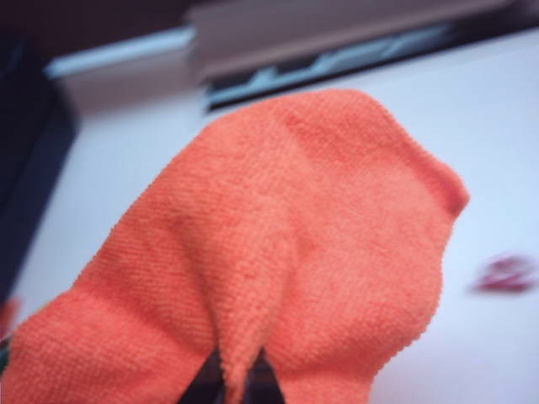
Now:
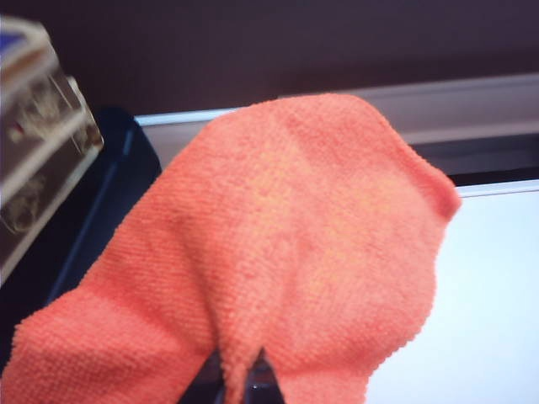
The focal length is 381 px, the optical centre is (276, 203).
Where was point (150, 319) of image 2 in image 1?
moved
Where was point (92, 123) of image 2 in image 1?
out of view
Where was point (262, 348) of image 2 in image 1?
moved
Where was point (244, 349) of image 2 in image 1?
moved
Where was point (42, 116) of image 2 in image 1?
out of view
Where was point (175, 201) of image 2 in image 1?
moved
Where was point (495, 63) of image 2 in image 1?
out of view
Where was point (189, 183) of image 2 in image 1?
moved
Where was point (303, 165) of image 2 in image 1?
moved
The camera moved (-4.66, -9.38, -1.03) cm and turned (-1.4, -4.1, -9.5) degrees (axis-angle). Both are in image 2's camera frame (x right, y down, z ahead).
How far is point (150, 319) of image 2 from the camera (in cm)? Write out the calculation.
In image 1: it moved, so can't triangulate
Depth ≈ 10.6 cm
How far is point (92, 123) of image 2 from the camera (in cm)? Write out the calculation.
In image 1: out of view, so can't triangulate
Depth ≈ 29.7 cm
